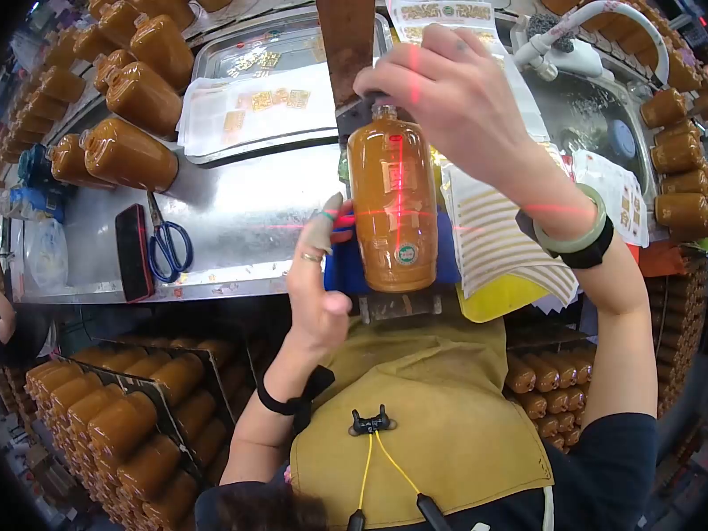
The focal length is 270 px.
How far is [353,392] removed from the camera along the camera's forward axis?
0.867 feet

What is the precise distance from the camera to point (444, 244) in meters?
0.325

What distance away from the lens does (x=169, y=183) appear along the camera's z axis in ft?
1.175

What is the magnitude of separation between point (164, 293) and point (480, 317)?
0.498 meters

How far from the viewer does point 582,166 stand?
1.074 ft

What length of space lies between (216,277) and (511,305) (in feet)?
1.426

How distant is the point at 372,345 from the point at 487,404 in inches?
8.27

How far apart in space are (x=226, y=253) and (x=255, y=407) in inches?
8.61

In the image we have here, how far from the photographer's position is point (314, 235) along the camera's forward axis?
243 mm

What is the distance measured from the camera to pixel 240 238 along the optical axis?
367mm

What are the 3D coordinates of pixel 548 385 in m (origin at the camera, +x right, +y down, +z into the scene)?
(0.579, 0.370, 0.604)

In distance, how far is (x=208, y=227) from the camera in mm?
367

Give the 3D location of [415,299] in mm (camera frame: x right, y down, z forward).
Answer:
(79, 45, 347)

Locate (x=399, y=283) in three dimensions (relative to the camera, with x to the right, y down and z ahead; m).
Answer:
(0.044, 0.018, 0.262)

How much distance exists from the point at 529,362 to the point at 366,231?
0.800 metres

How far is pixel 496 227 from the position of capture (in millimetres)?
340

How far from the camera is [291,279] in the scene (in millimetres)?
255
